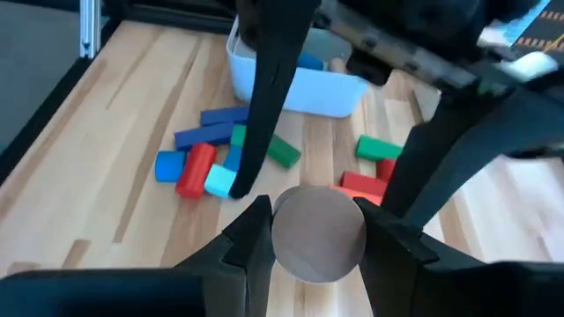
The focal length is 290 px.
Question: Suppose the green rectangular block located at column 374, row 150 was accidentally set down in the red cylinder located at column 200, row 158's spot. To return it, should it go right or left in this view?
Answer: right

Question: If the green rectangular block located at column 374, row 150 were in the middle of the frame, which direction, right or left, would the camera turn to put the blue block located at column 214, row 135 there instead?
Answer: left

